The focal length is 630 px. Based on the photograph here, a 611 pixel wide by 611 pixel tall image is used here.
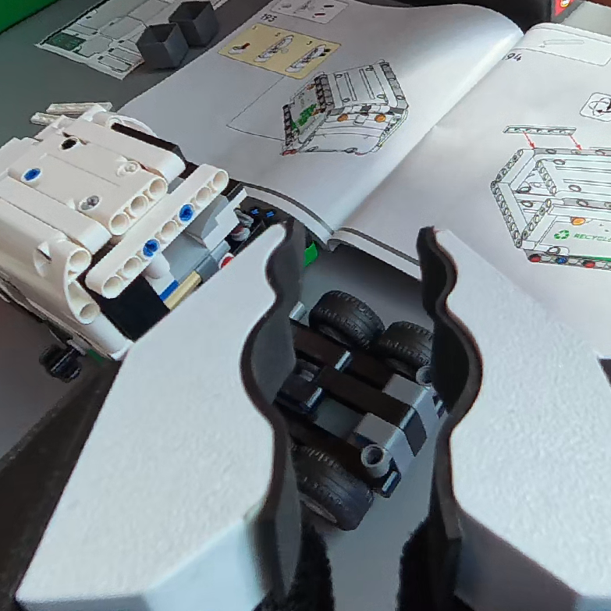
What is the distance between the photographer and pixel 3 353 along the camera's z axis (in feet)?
1.025

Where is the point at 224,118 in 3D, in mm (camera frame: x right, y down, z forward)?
(-45, -109, 373)

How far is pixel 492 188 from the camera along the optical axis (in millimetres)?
270

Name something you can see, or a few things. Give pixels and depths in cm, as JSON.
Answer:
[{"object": "white truck cab", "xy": [82, 223], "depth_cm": 19.2}, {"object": "black wheeled chassis", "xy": [353, 394], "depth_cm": 20.5}, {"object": "open instruction booklet", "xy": [552, 167], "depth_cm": 26.8}]

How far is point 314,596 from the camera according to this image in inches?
7.82

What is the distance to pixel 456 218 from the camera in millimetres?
266

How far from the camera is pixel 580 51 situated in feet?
1.002

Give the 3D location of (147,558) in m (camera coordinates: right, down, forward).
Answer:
(-0.016, 0.027, 0.069)

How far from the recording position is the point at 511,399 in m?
0.084

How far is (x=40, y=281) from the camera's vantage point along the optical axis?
20.2cm

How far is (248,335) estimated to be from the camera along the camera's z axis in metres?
0.100
